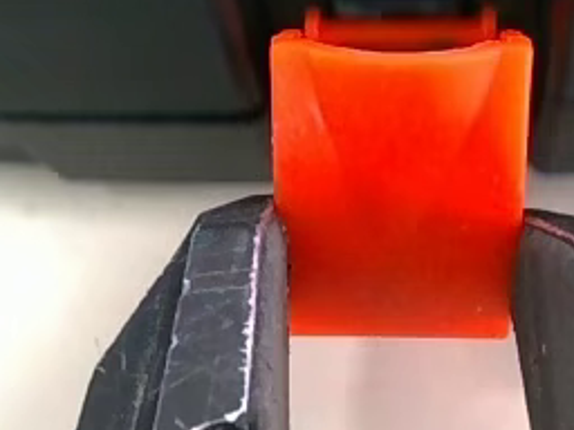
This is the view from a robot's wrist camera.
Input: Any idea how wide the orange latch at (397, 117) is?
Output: 28 millimetres or so.
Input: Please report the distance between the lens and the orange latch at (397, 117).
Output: 95 millimetres.
